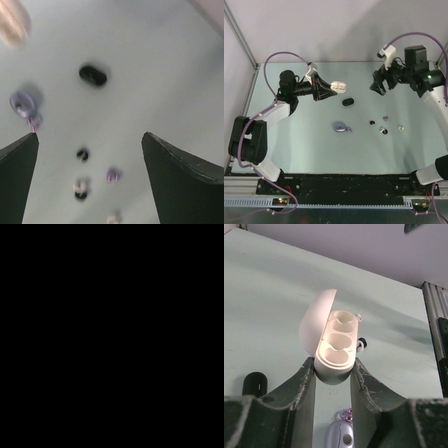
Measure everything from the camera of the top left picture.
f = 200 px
In camera coordinates, the lavender case located at (x=23, y=100) has a depth of 43.0 centimeters.
Distance from the claw tips to the shut black case located at (x=93, y=75) is estimated at 30.8 centimeters.
The sideways correction needed to align the end effector with the lavender case located at (x=23, y=100) is 14.5 centimeters to the left.
